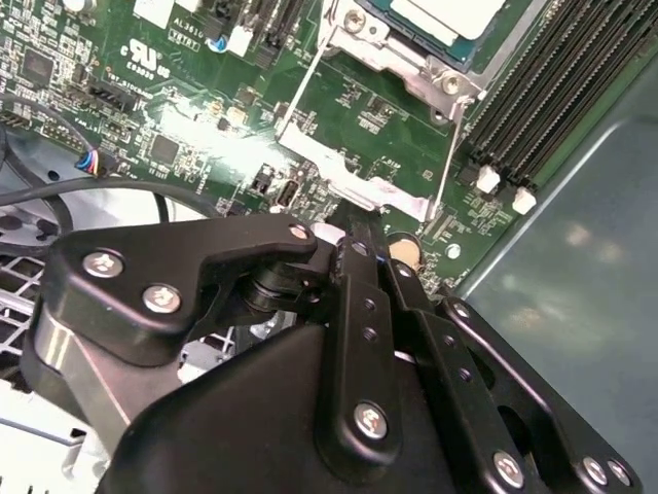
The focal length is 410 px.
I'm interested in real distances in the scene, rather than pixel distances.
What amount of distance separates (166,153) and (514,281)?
17.2cm

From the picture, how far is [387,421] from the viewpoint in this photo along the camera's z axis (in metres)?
0.064

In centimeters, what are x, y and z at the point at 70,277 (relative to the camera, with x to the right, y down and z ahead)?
(-4.1, 0.5, 6.4)

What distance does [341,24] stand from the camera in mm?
158

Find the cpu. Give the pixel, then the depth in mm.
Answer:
(444, 15), 153 mm

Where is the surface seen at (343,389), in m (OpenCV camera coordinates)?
(0.003, 0.023, 0.066)

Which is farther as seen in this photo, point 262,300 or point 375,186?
point 375,186

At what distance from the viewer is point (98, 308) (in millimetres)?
64

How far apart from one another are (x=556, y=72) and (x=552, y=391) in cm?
13.4

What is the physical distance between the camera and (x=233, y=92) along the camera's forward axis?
0.175 m

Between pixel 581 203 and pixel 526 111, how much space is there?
4.6cm

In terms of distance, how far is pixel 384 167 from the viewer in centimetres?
19.0

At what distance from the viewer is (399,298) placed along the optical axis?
11.3cm

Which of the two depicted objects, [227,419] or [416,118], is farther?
[416,118]

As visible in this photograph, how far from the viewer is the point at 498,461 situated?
66 mm

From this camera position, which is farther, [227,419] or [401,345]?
[401,345]

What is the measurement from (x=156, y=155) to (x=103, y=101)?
3.1 centimetres

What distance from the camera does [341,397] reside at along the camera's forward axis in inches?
2.52
